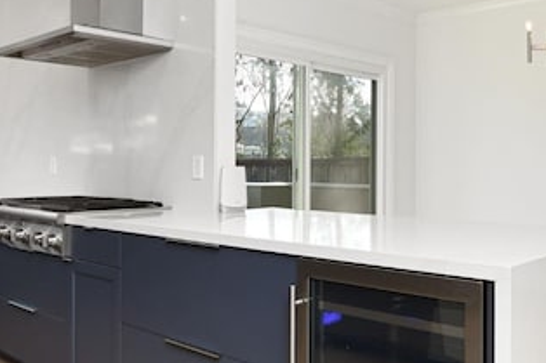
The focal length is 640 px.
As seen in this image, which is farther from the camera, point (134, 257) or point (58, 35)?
point (58, 35)

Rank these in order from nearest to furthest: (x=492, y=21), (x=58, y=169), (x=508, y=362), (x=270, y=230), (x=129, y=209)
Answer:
(x=508, y=362), (x=270, y=230), (x=129, y=209), (x=58, y=169), (x=492, y=21)

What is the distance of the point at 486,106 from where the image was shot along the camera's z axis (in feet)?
19.2

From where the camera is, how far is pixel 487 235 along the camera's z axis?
197cm

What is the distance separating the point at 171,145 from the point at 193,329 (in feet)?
4.20

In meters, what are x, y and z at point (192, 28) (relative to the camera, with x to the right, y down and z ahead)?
(-0.39, -0.75, 3.12)

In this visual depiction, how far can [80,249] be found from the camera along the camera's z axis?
273cm

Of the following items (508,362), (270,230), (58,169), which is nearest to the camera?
(508,362)

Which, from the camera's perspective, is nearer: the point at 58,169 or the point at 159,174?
the point at 159,174

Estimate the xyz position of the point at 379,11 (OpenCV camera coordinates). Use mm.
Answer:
(974, -1552, 5807)

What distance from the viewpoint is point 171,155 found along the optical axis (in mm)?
3253

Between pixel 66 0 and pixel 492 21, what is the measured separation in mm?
3709

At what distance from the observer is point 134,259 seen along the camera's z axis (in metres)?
2.46

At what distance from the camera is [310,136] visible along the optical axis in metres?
5.29

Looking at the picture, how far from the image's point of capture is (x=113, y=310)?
8.43ft

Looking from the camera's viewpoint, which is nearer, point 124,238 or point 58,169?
point 124,238

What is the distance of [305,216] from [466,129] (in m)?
3.75

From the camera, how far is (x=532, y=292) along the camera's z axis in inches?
58.6

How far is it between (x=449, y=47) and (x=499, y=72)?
571 mm

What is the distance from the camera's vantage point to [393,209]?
19.7ft

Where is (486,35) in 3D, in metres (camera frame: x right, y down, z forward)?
(1.94, -1.33, 5.80)

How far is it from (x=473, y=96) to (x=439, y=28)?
0.76 metres

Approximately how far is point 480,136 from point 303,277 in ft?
14.8
